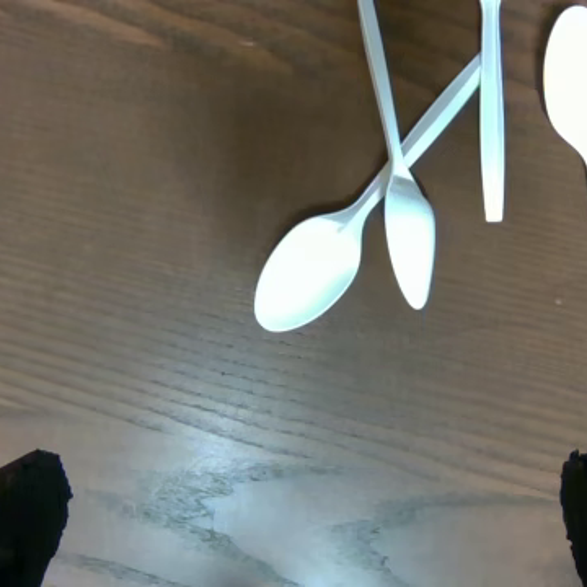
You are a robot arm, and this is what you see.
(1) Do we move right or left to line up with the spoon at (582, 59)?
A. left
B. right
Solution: B
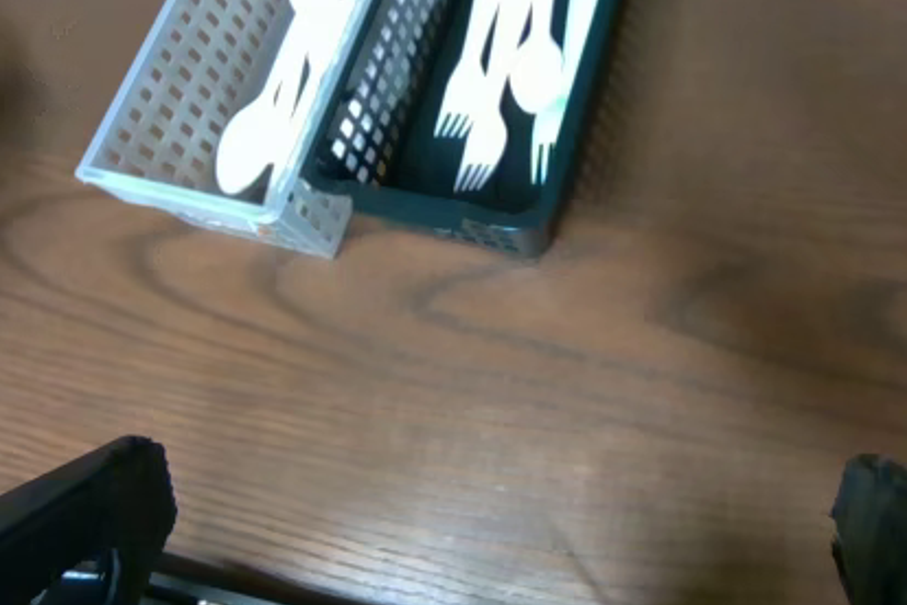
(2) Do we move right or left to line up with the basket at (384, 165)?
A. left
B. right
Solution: A
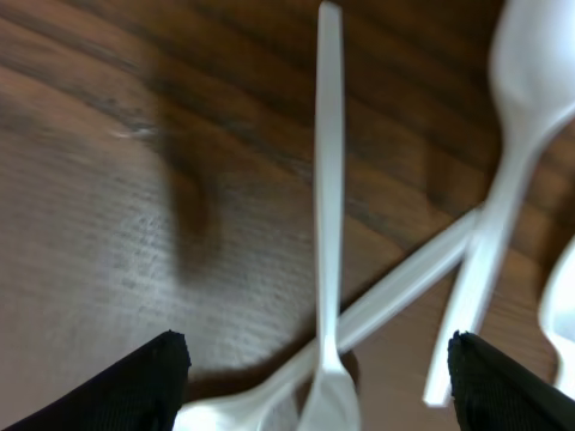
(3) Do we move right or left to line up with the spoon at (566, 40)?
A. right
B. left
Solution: A
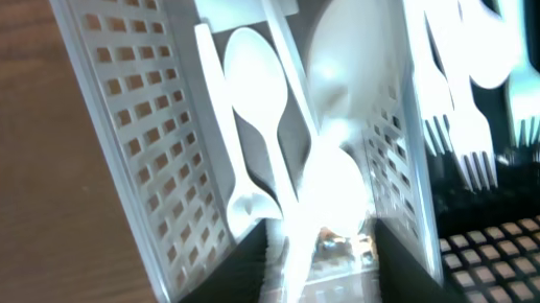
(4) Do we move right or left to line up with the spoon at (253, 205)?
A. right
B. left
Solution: B
